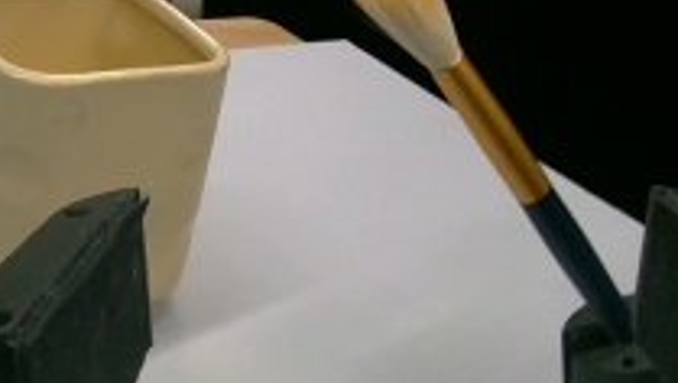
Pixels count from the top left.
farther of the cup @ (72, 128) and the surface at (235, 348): The surface at (235, 348)
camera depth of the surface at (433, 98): 56 centimeters
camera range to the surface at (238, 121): 44 centimeters
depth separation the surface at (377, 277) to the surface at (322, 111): 14 centimeters
